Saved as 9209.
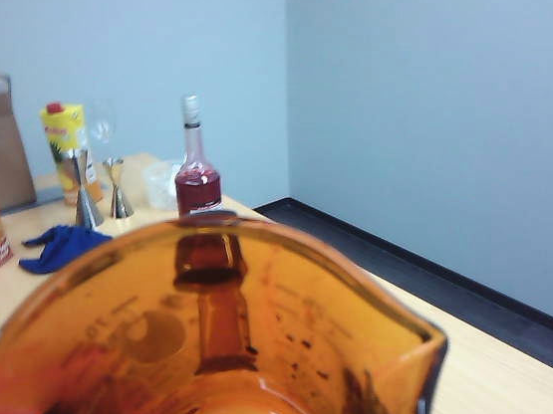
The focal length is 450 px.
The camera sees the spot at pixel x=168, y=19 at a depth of 2.1 metres.
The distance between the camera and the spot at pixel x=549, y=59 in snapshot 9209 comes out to 1.5 metres.
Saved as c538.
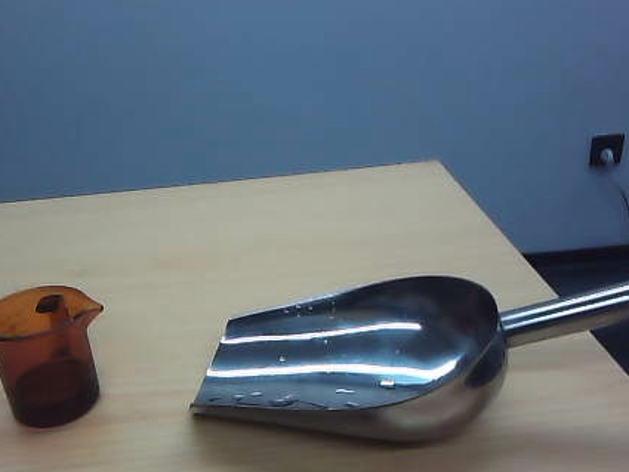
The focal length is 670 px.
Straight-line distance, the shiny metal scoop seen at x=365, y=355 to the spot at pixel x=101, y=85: 1.5 metres.
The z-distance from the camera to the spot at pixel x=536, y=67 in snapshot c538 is 1.9 metres.
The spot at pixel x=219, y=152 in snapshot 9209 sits 2.5 metres from the camera.
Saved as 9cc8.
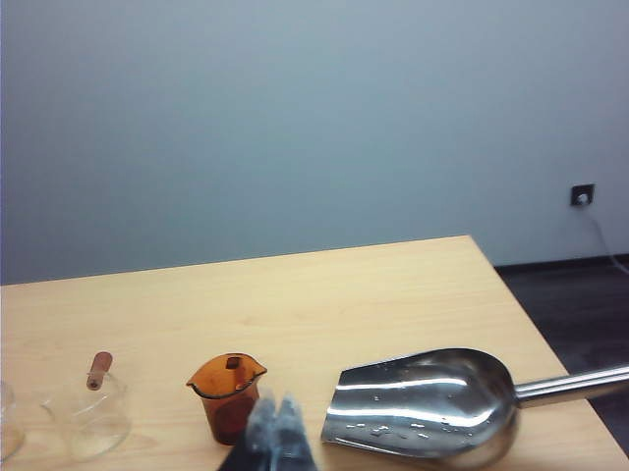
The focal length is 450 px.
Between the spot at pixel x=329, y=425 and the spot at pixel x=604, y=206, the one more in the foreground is the spot at pixel x=329, y=425.
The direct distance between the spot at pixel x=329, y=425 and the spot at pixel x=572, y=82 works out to 1.8 metres.
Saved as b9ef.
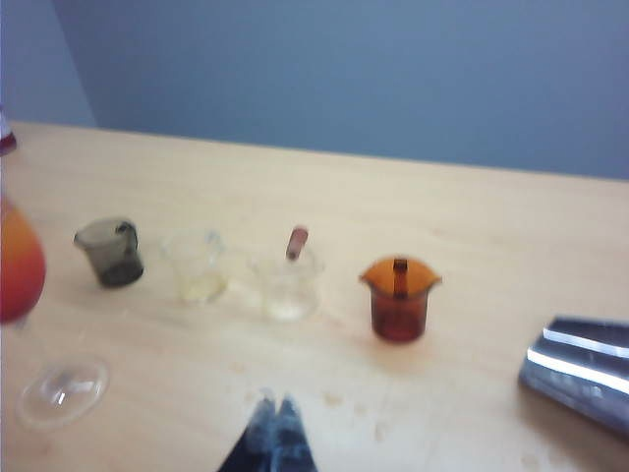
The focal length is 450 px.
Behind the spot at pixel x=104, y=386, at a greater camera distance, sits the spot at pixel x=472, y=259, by 0.1 metres.
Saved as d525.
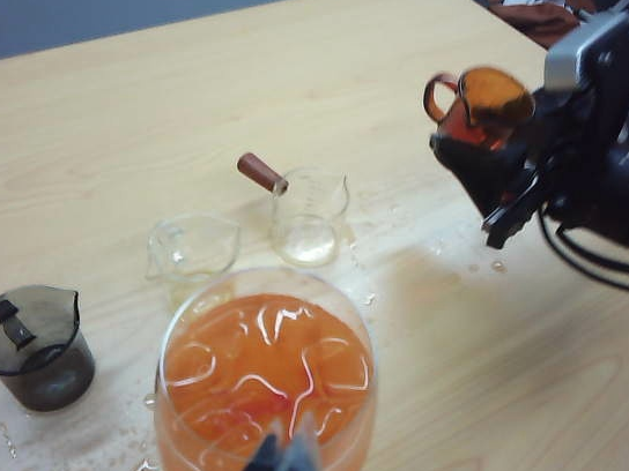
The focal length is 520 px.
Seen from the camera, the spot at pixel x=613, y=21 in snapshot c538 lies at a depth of 1.8 metres.
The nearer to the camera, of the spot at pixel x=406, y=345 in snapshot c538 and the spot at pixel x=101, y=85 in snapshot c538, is the spot at pixel x=406, y=345 in snapshot c538.
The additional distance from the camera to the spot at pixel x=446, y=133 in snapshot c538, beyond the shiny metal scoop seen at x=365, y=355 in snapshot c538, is 1.5 metres.
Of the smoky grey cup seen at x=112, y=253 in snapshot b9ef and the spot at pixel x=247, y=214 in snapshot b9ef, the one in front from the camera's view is the smoky grey cup seen at x=112, y=253 in snapshot b9ef.
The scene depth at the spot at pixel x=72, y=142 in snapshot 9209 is 1.0 metres.
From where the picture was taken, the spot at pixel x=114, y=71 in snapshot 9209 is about 2.0 metres away.
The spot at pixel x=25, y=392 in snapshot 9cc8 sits 0.5 metres from the camera.
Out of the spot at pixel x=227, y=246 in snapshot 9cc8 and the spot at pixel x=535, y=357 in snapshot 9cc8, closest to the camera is the spot at pixel x=535, y=357 in snapshot 9cc8.
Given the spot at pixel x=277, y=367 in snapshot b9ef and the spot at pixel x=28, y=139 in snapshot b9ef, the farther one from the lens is the spot at pixel x=28, y=139 in snapshot b9ef.
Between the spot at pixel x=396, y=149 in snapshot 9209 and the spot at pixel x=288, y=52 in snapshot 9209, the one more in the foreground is the spot at pixel x=396, y=149 in snapshot 9209.
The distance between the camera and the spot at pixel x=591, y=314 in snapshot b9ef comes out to 0.4 metres.
